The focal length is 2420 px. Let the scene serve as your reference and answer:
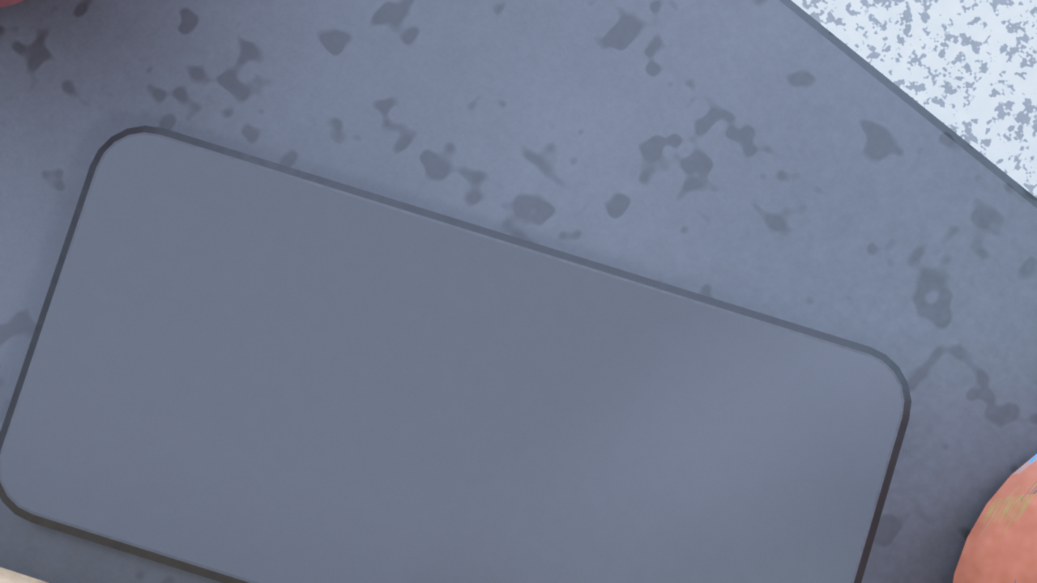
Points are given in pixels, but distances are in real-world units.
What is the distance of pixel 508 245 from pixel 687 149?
0.039 m

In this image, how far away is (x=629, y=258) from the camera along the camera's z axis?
0.443 m

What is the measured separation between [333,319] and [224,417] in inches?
1.02

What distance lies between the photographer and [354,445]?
43.1 cm

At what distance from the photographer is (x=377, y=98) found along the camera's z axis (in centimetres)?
44.6

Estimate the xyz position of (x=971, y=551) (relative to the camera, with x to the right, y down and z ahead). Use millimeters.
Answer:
(79, 45, 422)

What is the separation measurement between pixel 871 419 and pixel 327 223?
0.103 m

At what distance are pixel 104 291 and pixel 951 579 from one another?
0.161 meters

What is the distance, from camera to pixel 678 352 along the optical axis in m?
0.433

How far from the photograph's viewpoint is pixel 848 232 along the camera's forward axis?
0.444 meters

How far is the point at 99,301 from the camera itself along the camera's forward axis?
43.3 centimetres

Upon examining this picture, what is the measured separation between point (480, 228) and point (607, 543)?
61 mm

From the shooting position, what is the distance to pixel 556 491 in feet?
1.410

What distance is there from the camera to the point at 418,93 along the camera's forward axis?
44.6cm

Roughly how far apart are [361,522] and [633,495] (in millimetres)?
48

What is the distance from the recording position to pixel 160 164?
436mm

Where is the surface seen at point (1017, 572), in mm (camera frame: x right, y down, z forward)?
(78, 44, 378)

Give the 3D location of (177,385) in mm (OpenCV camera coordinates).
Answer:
(-61, 17, 432)
